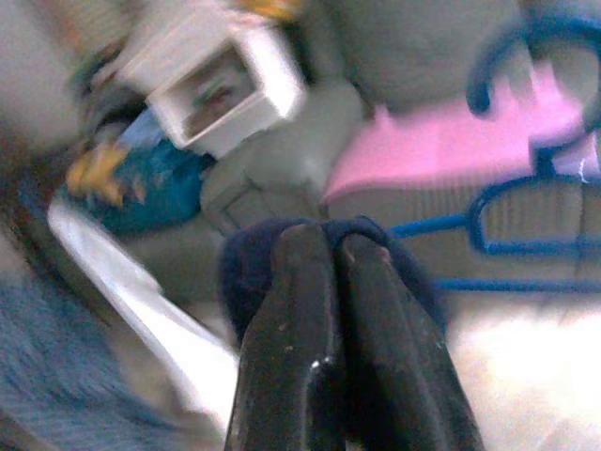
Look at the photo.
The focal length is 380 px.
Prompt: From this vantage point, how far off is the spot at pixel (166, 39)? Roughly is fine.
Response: 0.97 meters

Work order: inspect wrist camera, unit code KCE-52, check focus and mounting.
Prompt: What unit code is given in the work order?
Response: KCE-52

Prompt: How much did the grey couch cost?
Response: The photo can't tell me what the couch cost.

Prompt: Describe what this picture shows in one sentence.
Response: A blurry, tilted view of a room shows a dark gripper holding something navy, with a grey couch, a pink cloth, a blue frame and a white open-fronted unit beyond it.

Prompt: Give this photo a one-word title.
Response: Gripping

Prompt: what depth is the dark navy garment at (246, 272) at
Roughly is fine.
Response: 0.11 meters

